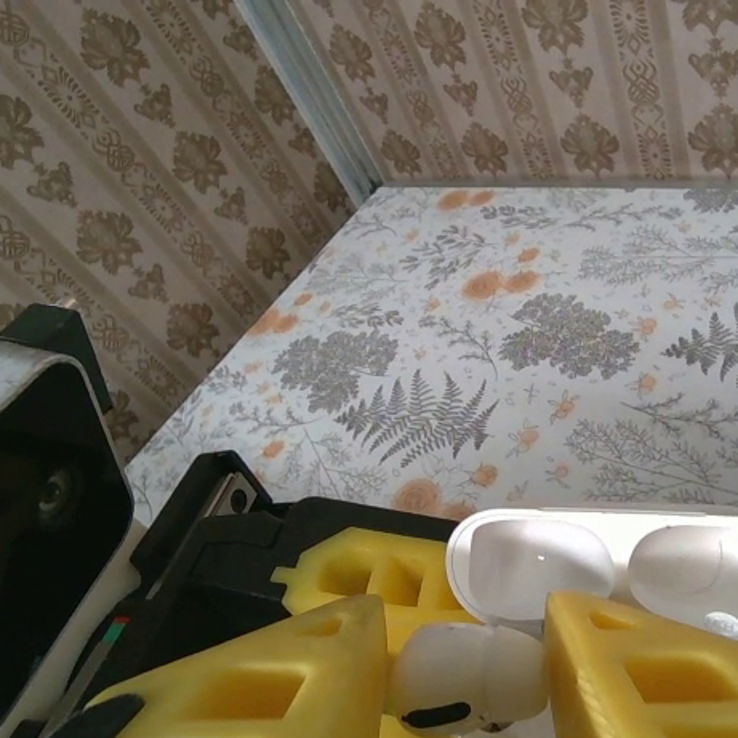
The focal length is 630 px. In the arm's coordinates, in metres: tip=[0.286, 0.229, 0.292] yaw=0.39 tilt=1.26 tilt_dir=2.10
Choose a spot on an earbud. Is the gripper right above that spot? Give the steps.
Earbud: at (465, 679)
Where the gripper would land: (465, 621)
Gap right in the image ≈ 0.001 m
Gap up in the image ≈ -0.010 m
Image right, in the arm's axes = (cos(yaw), sin(yaw)) = (cos(0.39), sin(0.39)) = (0.925, 0.380)
Image up, in the arm's axes = (-sin(yaw), cos(yaw)) = (-0.380, 0.925)
Move = gap right · image right + gap up · image up = 0.001 · (0.925, 0.380) + (-0.010) · (-0.380, 0.925) = (0.005, -0.009) m
Target = tip + move = (0.286, 0.229) + (0.005, -0.009) = (0.291, 0.220) m
Length of the move = √(0.005² + (-0.009)²) = 0.010 m
Lined up (within 0.02 m)? 0.010 < 0.02, so yes
